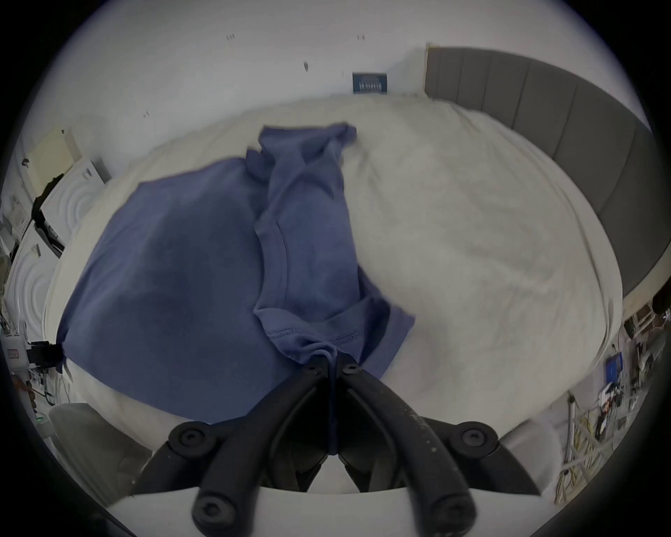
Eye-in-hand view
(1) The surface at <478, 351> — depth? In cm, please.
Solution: 11.4cm
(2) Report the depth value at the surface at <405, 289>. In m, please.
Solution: 0.146m
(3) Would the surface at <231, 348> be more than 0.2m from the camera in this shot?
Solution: no
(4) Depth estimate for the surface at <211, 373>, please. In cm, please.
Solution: 12.3cm
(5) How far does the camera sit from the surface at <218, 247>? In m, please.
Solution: 0.183m
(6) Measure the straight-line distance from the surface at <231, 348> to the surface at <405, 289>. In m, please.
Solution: 0.142m
